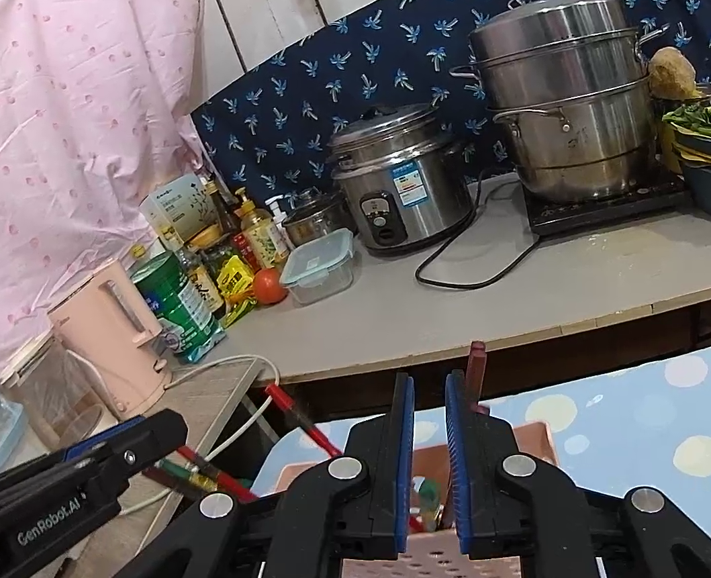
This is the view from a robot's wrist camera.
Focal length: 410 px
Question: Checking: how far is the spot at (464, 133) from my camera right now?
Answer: 92.7 centimetres

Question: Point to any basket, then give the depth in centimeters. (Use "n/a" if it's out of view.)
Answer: (432, 572), 21.2 centimetres

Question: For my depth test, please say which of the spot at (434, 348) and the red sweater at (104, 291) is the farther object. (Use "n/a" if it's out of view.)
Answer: n/a

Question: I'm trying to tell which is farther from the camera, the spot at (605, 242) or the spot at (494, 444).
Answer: The spot at (605, 242)

